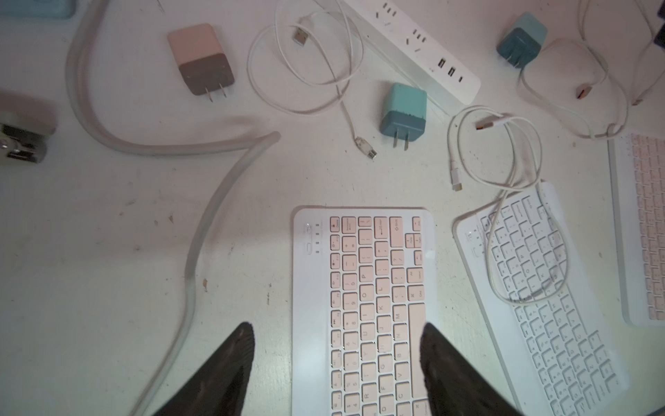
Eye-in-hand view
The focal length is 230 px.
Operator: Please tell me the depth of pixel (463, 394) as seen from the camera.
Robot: 6.4 centimeters
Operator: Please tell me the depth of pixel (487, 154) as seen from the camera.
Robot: 27.9 centimeters
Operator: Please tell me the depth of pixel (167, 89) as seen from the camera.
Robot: 22.0 centimeters
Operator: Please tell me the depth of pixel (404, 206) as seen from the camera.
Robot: 25.1 centimeters
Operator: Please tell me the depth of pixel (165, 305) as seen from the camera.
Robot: 19.8 centimeters
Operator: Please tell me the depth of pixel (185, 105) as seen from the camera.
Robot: 22.2 centimeters
